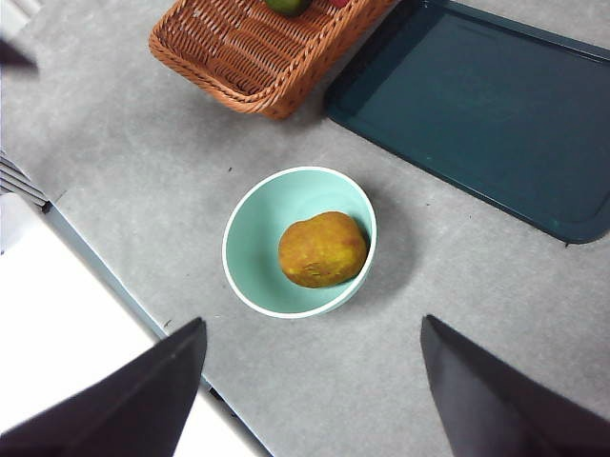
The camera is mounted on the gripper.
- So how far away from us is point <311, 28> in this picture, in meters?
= 0.454
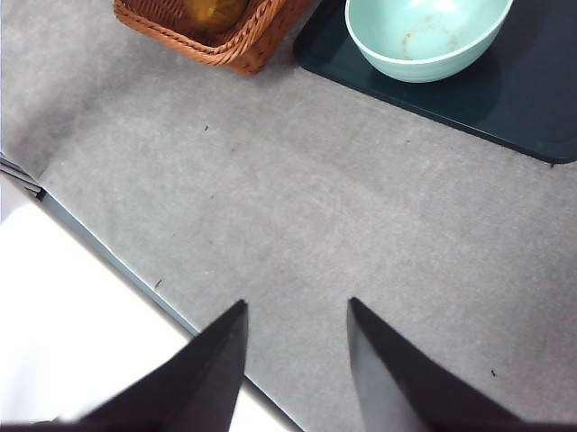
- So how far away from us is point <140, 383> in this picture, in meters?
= 0.078
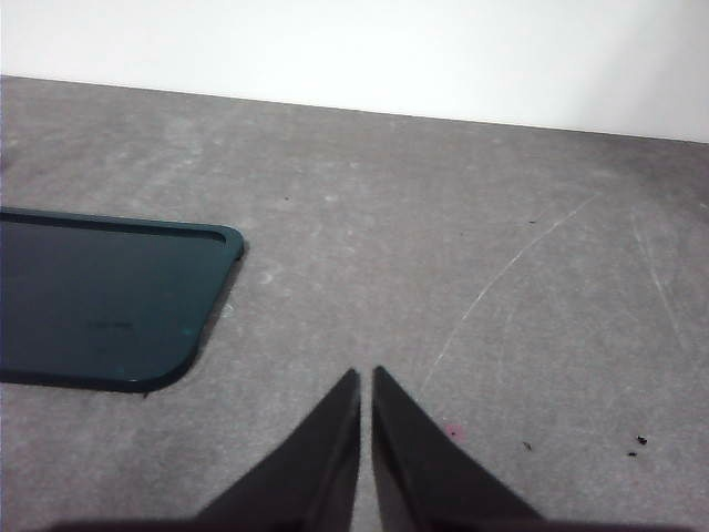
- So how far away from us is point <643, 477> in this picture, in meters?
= 0.240
